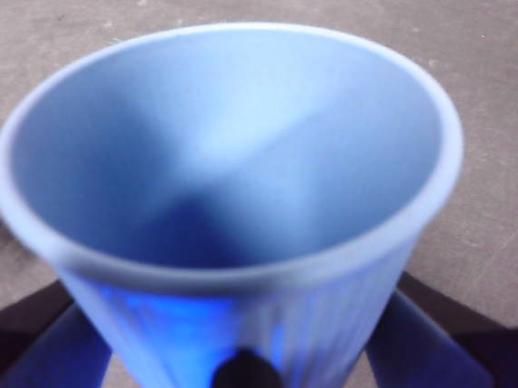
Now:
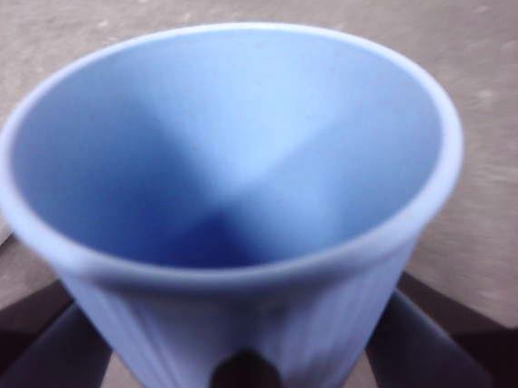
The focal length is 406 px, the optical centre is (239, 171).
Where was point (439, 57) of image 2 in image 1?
hidden
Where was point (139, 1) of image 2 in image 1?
[138, 4]
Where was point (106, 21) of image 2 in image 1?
[109, 21]
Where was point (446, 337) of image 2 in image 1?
on the gripper
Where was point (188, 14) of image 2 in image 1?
[180, 20]
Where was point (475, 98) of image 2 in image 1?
hidden
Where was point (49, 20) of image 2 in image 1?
[59, 18]
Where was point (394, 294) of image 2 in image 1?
on the gripper
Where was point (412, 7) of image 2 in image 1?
[362, 26]
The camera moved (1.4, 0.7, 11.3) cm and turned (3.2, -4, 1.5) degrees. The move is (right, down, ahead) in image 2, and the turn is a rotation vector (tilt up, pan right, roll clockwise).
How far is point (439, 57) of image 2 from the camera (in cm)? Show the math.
Same point in image 1: hidden, so can't triangulate
Depth ~ 40.0 cm
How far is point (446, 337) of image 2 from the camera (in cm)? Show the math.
Same point in image 1: it moves with the camera, so can't triangulate
Depth ~ 5.8 cm
